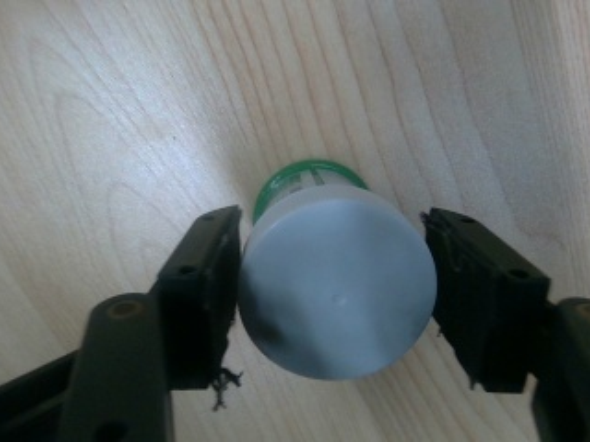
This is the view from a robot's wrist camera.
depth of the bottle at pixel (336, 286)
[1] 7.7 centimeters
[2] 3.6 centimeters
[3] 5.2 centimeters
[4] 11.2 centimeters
1
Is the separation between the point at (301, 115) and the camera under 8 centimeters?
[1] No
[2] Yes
1
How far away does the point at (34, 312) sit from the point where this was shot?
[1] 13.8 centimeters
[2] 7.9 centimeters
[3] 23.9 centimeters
1
